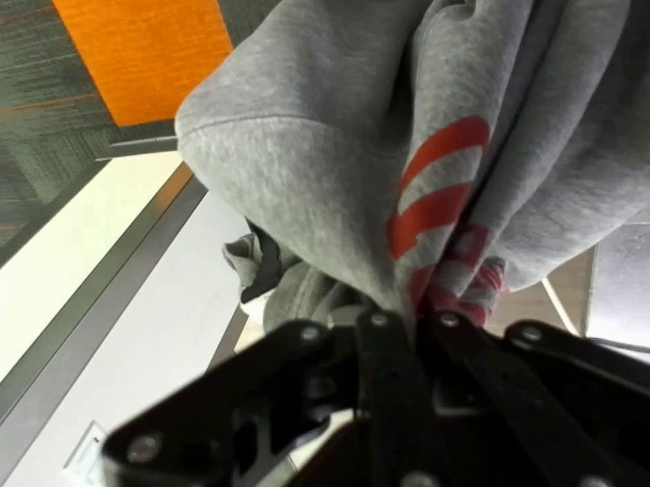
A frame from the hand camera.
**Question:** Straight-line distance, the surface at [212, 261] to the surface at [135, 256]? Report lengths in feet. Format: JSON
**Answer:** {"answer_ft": 1.2}

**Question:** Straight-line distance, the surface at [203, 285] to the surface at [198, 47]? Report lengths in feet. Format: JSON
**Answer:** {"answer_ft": 2.4}

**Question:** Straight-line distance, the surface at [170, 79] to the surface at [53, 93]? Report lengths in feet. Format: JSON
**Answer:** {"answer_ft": 1.6}

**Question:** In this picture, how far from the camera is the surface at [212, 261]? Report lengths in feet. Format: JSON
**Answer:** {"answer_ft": 5.1}

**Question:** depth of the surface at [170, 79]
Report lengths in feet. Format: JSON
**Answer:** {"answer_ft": 5.3}

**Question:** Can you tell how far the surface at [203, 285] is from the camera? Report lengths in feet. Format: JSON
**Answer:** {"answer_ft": 4.9}

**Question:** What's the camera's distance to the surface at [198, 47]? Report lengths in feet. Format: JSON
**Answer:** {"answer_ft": 5.0}

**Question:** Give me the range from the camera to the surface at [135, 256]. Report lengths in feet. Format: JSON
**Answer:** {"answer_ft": 4.0}

